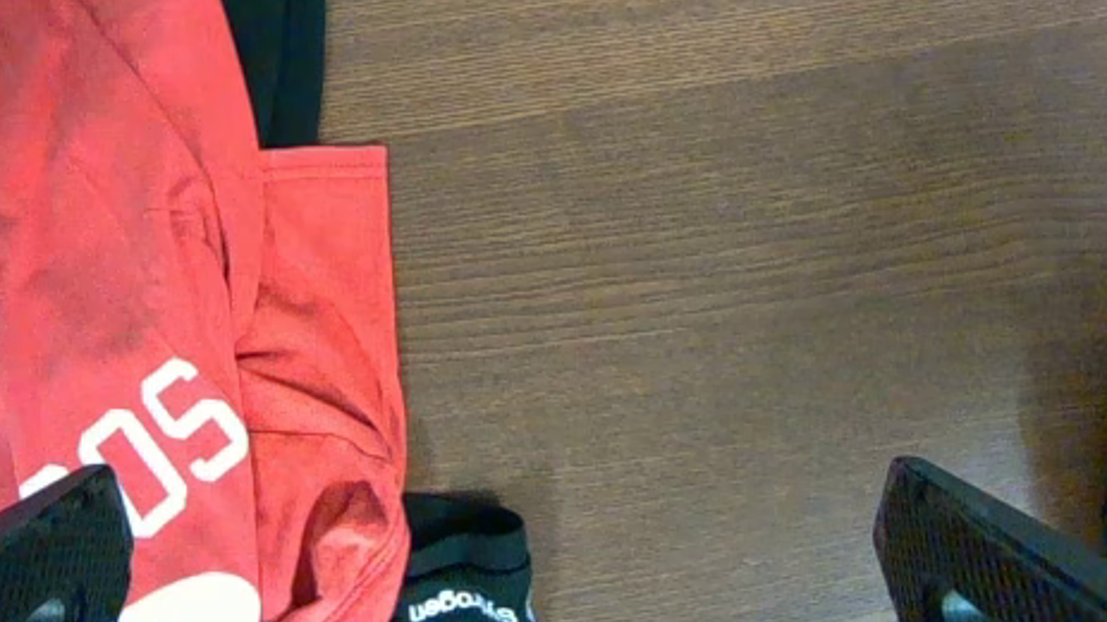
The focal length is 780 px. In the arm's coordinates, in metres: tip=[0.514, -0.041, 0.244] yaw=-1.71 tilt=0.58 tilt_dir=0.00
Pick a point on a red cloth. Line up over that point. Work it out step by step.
Red cloth: pixel (89, 285)
Spot straight below the gripper: (556, 374)
Error right in the image ≈ -0.198 m
Error up in the image ≈ 0.037 m
Image right, in the arm's axes = (cos(yaw), sin(yaw)) = (cos(-1.71), sin(-1.71)) = (-0.139, -0.990)
Image up, in the arm's axes = (-sin(yaw), cos(yaw)) = (0.990, -0.139)
Move = error right × image right + error up × image up = -0.198 × (-0.139, -0.990) + 0.037 × (0.990, -0.139) = (0.064, 0.191) m
New position = tip + move = (0.514, -0.041) + (0.064, 0.191) = (0.578, 0.150) m
Distance to move = √(0.064² + 0.191²) = 0.201 m
Lined up before moving (within 0.02 m)? 0.201 ≥ 0.02, so no
